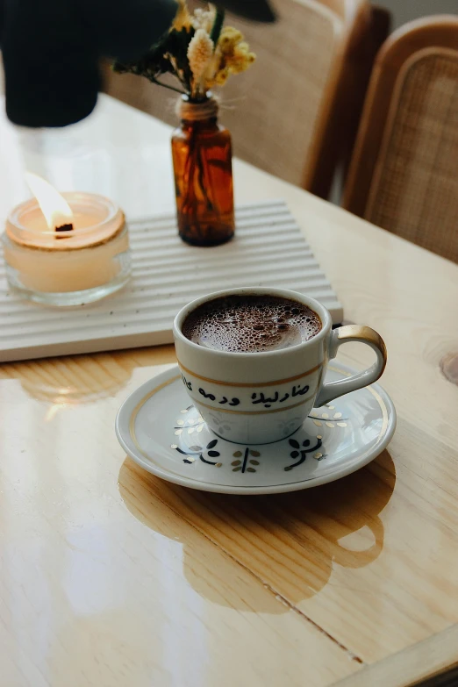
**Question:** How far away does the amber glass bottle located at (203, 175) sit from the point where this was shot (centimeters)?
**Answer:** About 70.5 centimeters from the camera.

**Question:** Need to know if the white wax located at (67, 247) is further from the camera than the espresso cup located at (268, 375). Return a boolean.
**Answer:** true

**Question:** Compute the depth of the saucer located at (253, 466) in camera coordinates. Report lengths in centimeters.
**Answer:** 49.8 centimeters.

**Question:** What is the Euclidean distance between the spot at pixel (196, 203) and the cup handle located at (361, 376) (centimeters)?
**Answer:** Best guess: 22.8 centimeters.

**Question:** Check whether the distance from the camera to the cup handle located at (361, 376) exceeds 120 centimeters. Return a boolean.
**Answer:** false

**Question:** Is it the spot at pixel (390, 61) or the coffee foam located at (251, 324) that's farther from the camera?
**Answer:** The spot at pixel (390, 61) is deeper.

